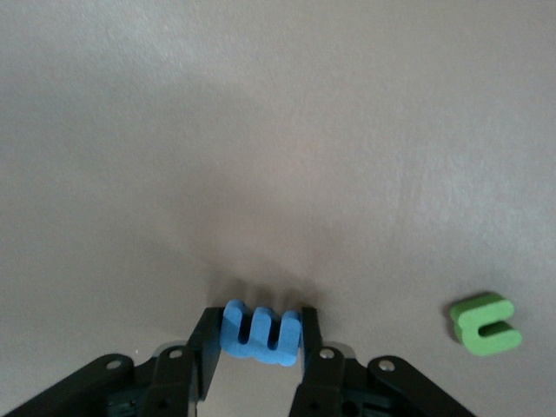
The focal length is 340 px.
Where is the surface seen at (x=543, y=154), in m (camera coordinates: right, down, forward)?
(0.109, -0.024, 0.138)

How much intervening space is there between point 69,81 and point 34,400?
0.119 m

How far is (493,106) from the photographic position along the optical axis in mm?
136

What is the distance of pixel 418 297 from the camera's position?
5.94 inches

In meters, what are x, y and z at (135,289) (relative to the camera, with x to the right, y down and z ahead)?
(-0.067, 0.036, 0.155)

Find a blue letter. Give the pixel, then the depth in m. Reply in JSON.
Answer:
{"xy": [261, 332], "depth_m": 0.145}

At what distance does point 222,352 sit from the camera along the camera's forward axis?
15.8 centimetres

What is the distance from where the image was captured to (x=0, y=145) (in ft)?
0.477

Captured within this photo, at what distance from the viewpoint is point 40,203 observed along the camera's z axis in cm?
14.9

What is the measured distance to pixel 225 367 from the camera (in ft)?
0.523

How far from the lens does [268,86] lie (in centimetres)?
13.8

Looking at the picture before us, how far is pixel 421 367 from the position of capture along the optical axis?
0.514 ft

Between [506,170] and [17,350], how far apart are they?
0.238m

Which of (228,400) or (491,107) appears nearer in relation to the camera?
(491,107)

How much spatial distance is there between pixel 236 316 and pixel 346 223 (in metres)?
0.063

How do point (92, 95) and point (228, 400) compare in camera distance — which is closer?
point (92, 95)

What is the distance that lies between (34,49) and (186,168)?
7.9 cm
